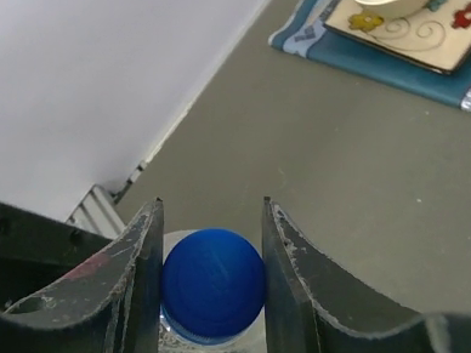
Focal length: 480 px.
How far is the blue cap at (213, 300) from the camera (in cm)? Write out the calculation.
True span ≈ 2.9 cm
Edge pixels: (213, 229), (213, 341)
Span in the image = 341 - 229 = 112 px
Distance = focal length * true span / span in the image = 480 * 2.9 / 112 = 12.4 cm
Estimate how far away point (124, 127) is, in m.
0.82
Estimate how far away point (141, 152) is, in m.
0.87
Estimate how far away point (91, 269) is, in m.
0.09
